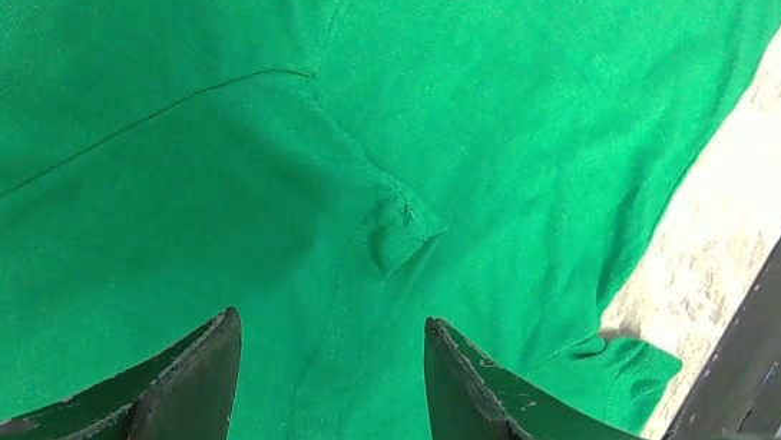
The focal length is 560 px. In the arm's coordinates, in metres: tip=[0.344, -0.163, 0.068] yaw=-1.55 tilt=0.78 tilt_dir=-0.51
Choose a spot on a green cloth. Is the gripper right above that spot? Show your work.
Green cloth: pixel (344, 128)
Where the gripper would land: (267, 279)
Error right in the image ~ 0.030 m
Error up in the image ~ 0.051 m
Image right, in the arm's axes = (cos(yaw), sin(yaw)) = (cos(-1.55), sin(-1.55)) = (0.021, -1.000)
Image up, in the arm's axes = (-sin(yaw), cos(yaw)) = (1.000, 0.021)
Move = error right * image right + error up * image up = 0.030 * (0.021, -1.000) + 0.051 * (1.000, 0.021) = (0.052, -0.029) m
Target = tip + move = (0.344, -0.163) + (0.052, -0.029) = (0.396, -0.192) m
Length of the move = sqrt(0.052**2 + (-0.029)**2) = 0.060 m
Lined up (within 0.02 m)? 0.060 >= 0.02, so no
